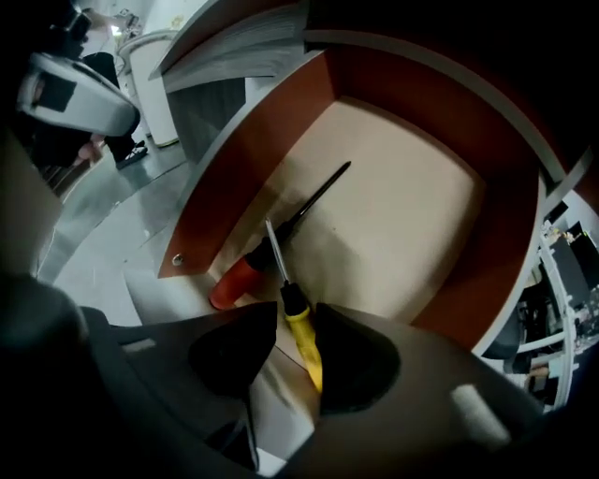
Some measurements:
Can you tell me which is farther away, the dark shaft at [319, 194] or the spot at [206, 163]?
dark shaft at [319, 194]
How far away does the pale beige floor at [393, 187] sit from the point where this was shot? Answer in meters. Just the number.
0.090
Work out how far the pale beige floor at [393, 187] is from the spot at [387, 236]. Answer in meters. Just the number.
0.037
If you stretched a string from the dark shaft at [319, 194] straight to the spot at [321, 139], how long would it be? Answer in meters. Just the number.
0.052
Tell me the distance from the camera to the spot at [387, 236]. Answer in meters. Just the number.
0.090
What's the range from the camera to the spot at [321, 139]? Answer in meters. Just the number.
0.107
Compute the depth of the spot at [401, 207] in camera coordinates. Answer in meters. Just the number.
0.088
